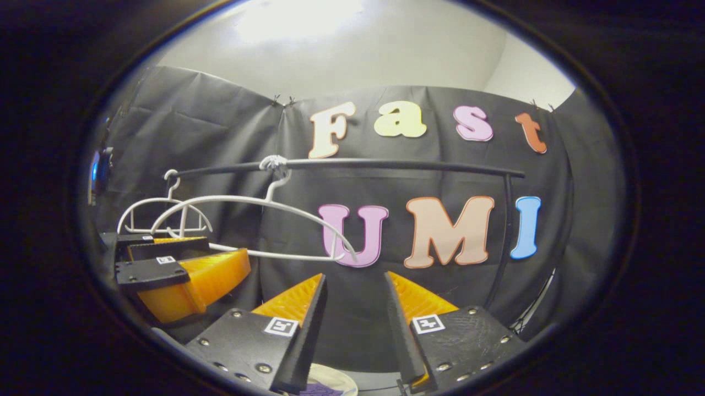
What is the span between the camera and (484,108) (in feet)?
1.847

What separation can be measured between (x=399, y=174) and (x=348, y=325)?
31.23 inches

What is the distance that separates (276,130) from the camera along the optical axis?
0.925 metres

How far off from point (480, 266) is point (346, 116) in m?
1.022

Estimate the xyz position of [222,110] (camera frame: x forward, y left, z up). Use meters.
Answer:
(0.596, 0.688, 0.546)

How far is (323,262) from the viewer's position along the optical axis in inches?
28.07

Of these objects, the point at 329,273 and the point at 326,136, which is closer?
the point at 329,273

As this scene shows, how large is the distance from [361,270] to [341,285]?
0.120 meters

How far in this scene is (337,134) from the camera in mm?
805

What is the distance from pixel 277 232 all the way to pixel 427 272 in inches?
27.88

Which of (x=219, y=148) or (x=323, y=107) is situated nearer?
(x=219, y=148)

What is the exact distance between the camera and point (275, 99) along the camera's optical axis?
914 mm

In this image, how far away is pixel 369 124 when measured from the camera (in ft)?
2.510

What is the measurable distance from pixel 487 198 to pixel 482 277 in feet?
1.221

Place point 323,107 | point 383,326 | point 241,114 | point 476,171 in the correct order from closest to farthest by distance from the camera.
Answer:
point 476,171 < point 383,326 < point 241,114 < point 323,107

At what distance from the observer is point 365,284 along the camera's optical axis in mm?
639

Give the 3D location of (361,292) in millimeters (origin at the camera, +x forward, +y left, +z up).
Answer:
(636, -31, -426)

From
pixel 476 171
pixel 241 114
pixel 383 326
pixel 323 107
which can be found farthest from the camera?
pixel 323 107

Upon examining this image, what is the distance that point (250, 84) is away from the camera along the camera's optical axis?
851 millimetres

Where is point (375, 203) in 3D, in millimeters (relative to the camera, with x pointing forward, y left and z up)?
(690, -89, -5)

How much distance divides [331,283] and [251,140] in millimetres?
903

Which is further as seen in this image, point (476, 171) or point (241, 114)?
point (241, 114)

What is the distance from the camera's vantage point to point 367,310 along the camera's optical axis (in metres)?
0.605
